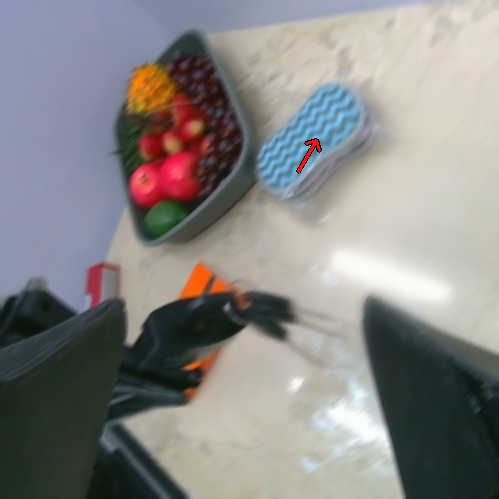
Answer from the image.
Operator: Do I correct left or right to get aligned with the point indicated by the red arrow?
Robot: right
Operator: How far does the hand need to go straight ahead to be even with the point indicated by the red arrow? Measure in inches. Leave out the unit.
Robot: 12.9
